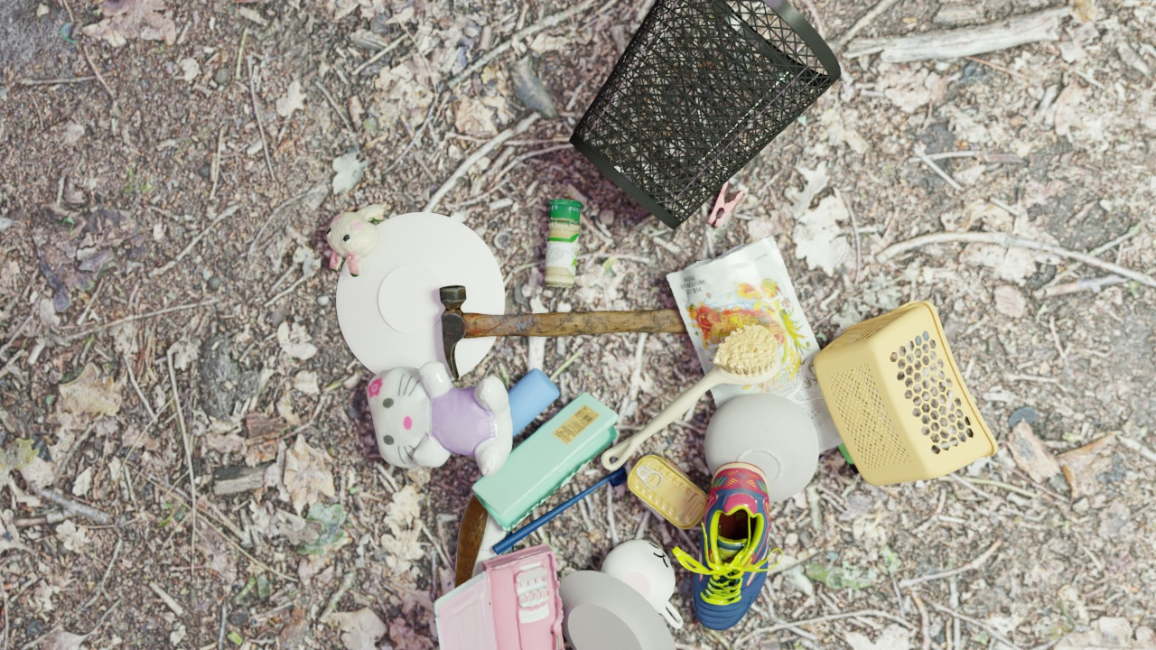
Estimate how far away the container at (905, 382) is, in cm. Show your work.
Edge pixels: (862, 321), (935, 478)
Real span ≈ 19.7 cm
Span in the image = √((935 − 862)² + (478 − 321)²) = 173 px
Focal length ≈ 830 px
Depth = focal length × real span / span in the image = 830 × 19.7 / 173 = 94.5 cm
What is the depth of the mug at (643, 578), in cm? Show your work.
Edge pixels: (603, 561), (683, 624)
Real span ≈ 12.3 cm
Span in the image = √((683 − 603)² + (624 − 561)²) = 102 px
Depth = focal length × real span / span in the image = 830 × 12.3 / 102 = 100.1 cm
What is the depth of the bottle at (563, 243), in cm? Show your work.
Edge pixels: (566, 199), (560, 287)
Real span ≈ 11.2 cm
Span in the image = √((566 − 560)² + (287 − 199)²) = 88 px
Depth = focal length × real span / span in the image = 830 × 11.2 / 88 = 105.6 cm
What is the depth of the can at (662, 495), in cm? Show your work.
Edge pixels: (635, 463), (701, 520)
Real span ≈ 10.6 cm
Span in the image = √((701 − 635)² + (520 − 463)²) = 87 px
Depth = focal length × real span / span in the image = 830 × 10.6 / 87 = 101.1 cm
